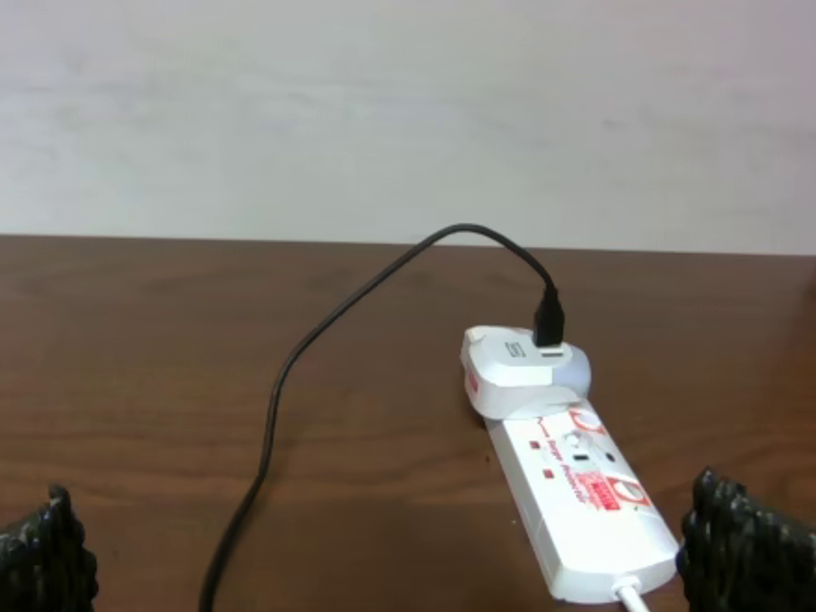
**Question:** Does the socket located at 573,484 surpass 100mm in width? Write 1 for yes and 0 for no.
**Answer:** 0

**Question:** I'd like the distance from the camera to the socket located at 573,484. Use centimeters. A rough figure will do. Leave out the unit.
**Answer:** 31

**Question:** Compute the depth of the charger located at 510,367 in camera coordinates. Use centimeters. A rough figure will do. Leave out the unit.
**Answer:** 34

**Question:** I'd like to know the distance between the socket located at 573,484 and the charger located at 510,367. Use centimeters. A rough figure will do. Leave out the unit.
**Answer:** 7

